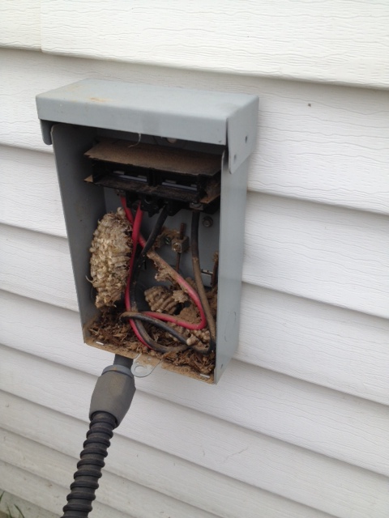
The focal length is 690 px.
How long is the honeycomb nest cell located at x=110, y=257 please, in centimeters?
Roughly 8.9 centimeters.

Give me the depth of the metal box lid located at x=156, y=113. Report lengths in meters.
Estimated at 0.507 meters.

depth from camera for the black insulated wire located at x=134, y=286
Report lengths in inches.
It's 25.3 inches away.

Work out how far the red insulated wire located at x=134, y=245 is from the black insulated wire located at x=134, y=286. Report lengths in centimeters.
Looks like 3.9 centimeters.

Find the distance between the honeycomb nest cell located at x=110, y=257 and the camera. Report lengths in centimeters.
About 61.9 centimeters from the camera.

